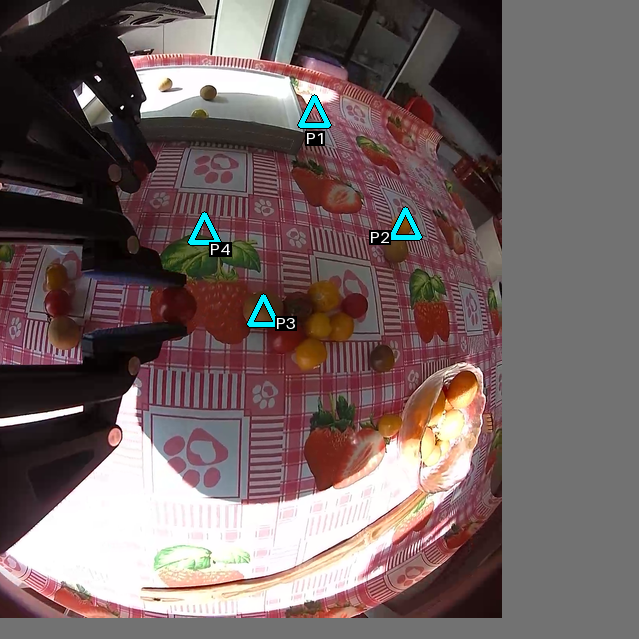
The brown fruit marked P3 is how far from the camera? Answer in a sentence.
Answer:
It's roughly 14.9 centimeters from the lens.
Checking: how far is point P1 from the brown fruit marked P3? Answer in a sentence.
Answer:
I'd say 36.1 centimeters.
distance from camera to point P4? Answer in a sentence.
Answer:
That's 18.3 centimeters.
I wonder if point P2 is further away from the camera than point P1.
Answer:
No
